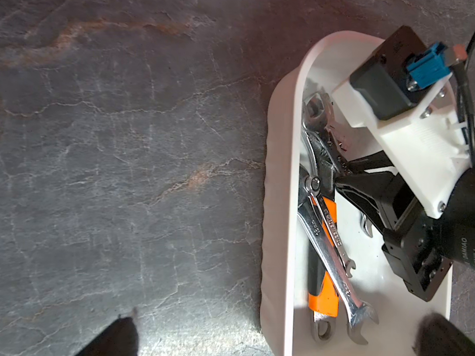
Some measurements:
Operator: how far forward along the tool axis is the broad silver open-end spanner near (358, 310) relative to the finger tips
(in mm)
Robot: 115
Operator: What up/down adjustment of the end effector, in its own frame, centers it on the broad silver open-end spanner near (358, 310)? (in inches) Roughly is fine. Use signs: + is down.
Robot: 5
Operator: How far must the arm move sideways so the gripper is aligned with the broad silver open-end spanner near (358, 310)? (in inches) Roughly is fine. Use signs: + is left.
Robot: -3
